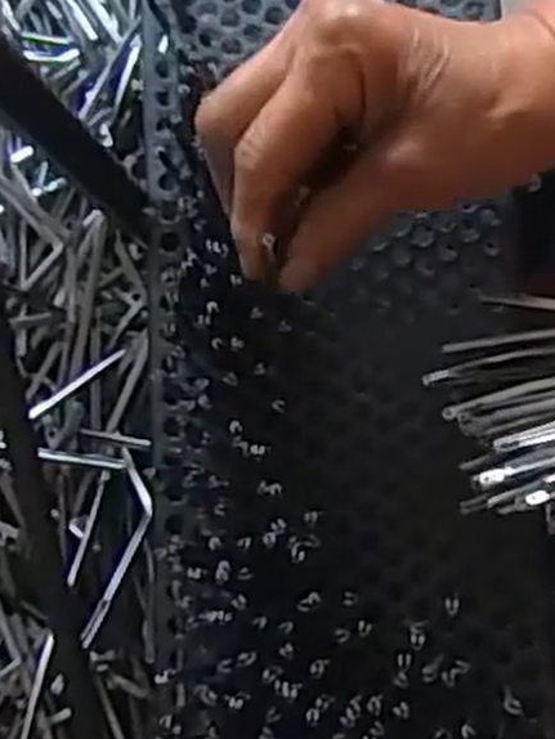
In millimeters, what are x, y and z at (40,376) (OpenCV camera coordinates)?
(-99, 2, 454)

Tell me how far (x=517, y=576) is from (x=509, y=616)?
1.4cm

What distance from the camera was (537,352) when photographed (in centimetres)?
35.5

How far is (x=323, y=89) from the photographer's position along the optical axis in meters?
0.293

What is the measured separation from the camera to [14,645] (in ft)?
1.386

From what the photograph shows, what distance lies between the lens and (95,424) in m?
0.452

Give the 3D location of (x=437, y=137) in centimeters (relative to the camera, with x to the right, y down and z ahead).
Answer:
(4.7, -6.8, 29.5)

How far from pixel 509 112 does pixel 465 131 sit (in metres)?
0.015

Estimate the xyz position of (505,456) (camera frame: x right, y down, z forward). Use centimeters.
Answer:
(7.5, 2.8, 32.9)

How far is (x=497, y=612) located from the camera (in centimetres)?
36.0

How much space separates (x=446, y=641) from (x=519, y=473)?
72mm

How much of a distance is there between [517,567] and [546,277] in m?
0.175

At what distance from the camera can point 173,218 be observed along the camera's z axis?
40.2 centimetres

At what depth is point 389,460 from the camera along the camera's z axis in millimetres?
375

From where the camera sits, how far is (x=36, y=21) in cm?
50.4

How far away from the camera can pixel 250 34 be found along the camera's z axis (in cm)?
40.9
